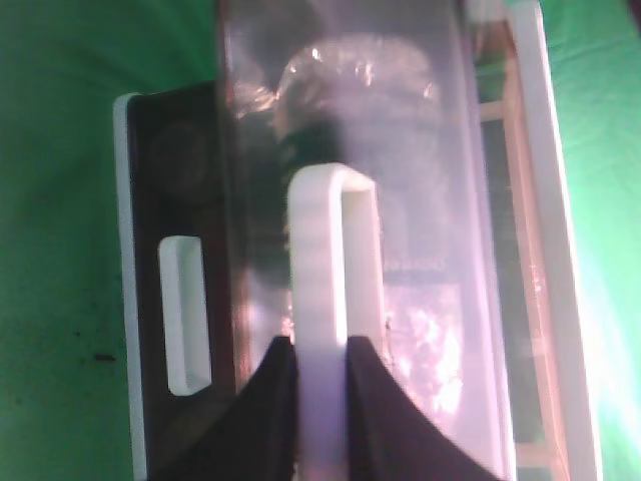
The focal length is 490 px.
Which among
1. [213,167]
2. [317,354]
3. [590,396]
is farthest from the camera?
[213,167]

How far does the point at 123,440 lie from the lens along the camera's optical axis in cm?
32.7

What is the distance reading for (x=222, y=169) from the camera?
33.2 cm

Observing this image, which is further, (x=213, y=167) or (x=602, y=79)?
(x=602, y=79)

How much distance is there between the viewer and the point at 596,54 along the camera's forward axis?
1.557 feet

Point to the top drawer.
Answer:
[450, 251]

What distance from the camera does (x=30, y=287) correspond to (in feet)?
0.911

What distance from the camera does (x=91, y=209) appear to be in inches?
12.90

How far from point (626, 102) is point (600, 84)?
29 millimetres

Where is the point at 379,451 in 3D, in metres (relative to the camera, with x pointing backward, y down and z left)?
(-0.071, 0.033, -0.008)

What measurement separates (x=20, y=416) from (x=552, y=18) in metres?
0.542

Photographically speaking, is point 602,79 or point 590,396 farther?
point 602,79

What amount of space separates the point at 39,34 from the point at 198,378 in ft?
0.776

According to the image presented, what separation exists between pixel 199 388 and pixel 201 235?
0.098 meters

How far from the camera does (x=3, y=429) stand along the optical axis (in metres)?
0.251

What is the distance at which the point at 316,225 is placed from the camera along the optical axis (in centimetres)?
10.9

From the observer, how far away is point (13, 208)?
0.274 metres

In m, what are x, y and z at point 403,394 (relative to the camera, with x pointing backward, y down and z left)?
(-0.088, 0.031, -0.014)
